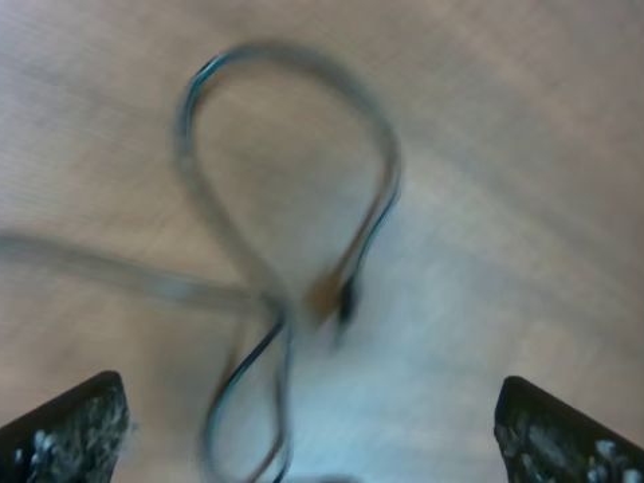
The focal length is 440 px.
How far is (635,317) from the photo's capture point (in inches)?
13.80

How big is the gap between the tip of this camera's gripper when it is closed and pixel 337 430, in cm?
14.5

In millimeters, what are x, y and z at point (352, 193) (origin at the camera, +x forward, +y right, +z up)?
(195, 13, 21)

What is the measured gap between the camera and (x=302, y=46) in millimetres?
168

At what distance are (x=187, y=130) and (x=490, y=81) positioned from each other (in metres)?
0.152

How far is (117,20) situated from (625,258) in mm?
354

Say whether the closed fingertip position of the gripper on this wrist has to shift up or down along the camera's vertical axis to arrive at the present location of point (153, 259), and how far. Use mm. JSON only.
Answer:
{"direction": "up", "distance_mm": 27}

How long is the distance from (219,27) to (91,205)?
0.251 feet

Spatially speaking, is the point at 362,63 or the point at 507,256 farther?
the point at 507,256

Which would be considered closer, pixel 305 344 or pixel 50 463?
pixel 50 463

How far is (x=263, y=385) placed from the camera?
7.77 inches

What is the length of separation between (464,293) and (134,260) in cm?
17.5

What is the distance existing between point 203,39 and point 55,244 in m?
0.087

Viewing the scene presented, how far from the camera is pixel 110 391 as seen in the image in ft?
0.287

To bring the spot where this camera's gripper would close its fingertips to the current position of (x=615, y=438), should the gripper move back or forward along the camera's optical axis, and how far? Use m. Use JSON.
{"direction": "back", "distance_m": 0.029}

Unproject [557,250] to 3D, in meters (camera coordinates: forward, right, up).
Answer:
(0.279, 0.150, -0.006)

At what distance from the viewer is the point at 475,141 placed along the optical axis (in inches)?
8.76

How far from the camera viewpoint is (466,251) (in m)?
0.239

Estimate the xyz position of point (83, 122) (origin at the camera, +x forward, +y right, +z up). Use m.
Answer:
(0.140, -0.078, 0.039)

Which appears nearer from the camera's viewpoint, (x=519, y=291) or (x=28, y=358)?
(x=28, y=358)

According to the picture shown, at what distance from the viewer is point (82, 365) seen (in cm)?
15.7

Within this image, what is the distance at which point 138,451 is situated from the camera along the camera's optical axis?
17.6 centimetres

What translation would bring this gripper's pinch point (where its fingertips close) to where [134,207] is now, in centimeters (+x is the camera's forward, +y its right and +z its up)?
(5.8, -6.4, 4.6)

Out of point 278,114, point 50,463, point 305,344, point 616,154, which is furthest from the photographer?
point 616,154

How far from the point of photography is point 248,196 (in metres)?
0.172

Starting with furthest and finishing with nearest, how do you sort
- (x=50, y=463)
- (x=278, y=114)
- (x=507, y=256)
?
(x=507, y=256) > (x=278, y=114) > (x=50, y=463)

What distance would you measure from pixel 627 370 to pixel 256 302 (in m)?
0.349
